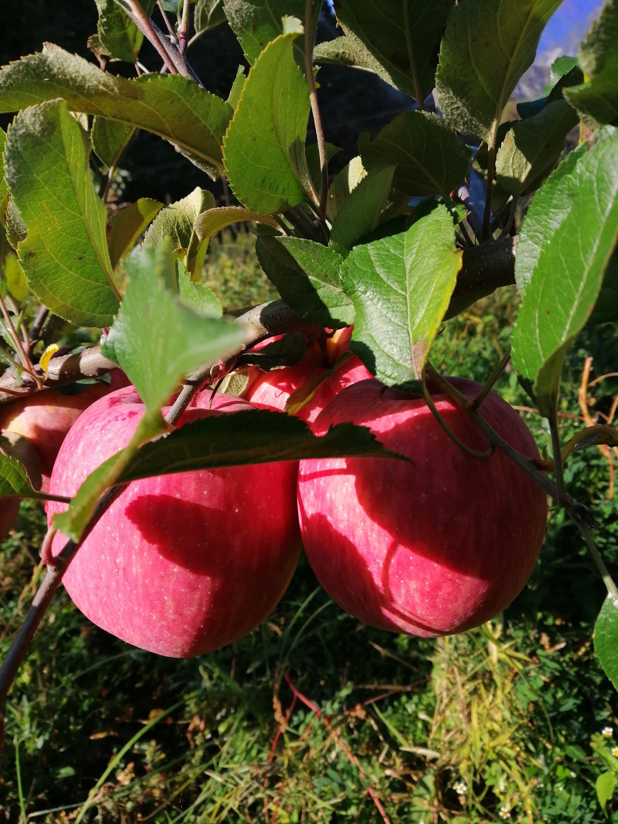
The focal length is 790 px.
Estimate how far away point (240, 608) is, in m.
0.292
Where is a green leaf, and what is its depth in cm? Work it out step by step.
Position in the image: (250, 444)
Edge pixels: (133, 456), (400, 456)
Span in the image = 400 - 133 = 267 px
True span: about 6.6 cm
Depth = focal length * true span / span in the image = 790 * 6.6 / 267 = 19.5 cm
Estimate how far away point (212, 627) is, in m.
0.292
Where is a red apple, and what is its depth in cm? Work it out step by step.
Position in the image: (178, 538)
Edge pixels: (69, 432), (262, 619)
Span in the image = sqrt((262 - 69)^2 + (619 - 432)^2) = 269 px
True span: about 9.8 cm
Depth = focal length * true span / span in the image = 790 * 9.8 / 269 = 28.8 cm
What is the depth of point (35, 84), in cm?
22.8
